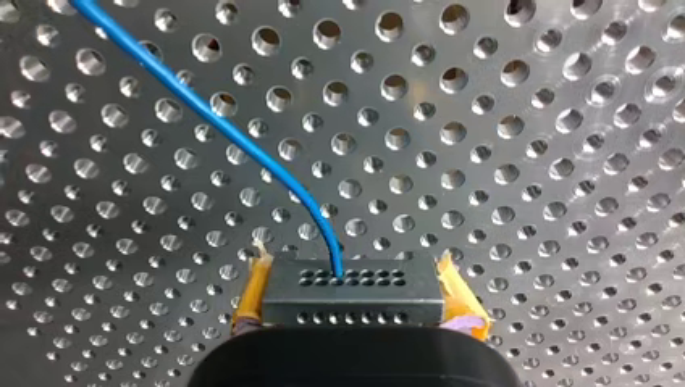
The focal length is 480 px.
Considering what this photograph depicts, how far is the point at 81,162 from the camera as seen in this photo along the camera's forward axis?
190 mm

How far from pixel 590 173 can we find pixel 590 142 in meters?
0.01

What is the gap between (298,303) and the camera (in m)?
0.12

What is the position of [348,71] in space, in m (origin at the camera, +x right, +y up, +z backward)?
(0.001, 0.046, -0.165)

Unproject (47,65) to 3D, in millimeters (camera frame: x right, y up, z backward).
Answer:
(-101, 48, -166)

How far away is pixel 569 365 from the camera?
25.9 cm

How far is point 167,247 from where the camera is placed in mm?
215

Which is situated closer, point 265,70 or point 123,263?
point 265,70

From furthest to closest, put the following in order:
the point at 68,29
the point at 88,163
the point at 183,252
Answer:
the point at 183,252, the point at 88,163, the point at 68,29

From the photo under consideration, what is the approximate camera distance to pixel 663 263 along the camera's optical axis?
0.21 metres

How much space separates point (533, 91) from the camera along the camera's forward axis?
0.17 meters

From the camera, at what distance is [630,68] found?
163mm

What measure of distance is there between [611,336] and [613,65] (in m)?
0.15

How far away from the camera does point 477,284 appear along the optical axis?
0.22m

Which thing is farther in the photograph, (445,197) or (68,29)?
(445,197)

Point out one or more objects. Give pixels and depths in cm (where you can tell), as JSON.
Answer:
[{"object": "blue cable", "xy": [218, 121]}, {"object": "black connector", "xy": [351, 299], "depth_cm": 11.6}]

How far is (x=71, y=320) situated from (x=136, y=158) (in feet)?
0.35

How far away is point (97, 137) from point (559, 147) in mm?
173
